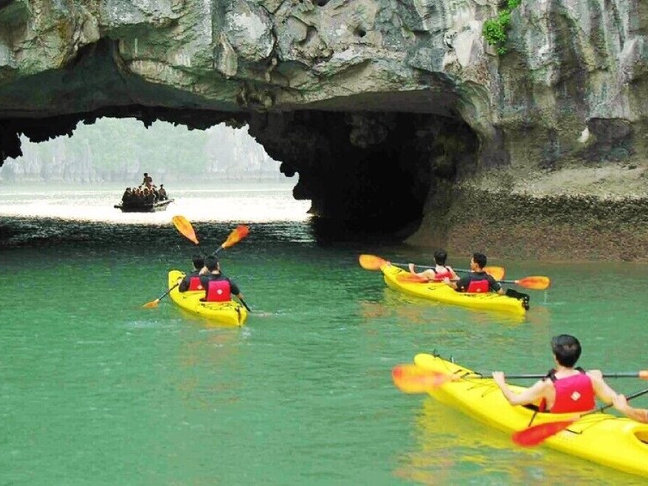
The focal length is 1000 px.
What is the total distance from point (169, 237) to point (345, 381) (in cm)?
1510

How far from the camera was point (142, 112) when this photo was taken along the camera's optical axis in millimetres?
25152

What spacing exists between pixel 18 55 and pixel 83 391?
884 centimetres

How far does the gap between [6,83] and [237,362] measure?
9.18m

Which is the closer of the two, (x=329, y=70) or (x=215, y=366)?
(x=215, y=366)

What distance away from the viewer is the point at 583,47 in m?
16.1

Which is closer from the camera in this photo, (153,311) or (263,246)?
(153,311)

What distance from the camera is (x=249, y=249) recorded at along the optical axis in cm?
2004

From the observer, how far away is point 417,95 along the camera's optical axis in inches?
700

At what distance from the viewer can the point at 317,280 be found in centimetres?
1520

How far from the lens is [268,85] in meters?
17.3

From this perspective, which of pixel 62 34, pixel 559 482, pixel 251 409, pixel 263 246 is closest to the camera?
pixel 559 482

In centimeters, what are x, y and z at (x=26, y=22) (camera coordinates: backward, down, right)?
(-1538, -341, -461)

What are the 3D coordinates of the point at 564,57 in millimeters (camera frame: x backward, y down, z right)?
(-16321, -2991, 3859)

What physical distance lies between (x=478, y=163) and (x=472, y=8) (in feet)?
11.0

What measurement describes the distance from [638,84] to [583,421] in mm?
10554

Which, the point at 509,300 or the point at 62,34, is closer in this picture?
the point at 509,300

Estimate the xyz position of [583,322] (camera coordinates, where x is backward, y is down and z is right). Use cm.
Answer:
(-1165, 91, 298)

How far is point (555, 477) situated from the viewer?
6.30 metres

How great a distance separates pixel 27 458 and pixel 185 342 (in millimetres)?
3954

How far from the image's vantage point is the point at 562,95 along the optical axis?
1670cm

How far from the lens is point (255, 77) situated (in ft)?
55.1

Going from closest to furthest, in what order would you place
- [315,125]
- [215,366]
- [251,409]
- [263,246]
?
1. [251,409]
2. [215,366]
3. [263,246]
4. [315,125]
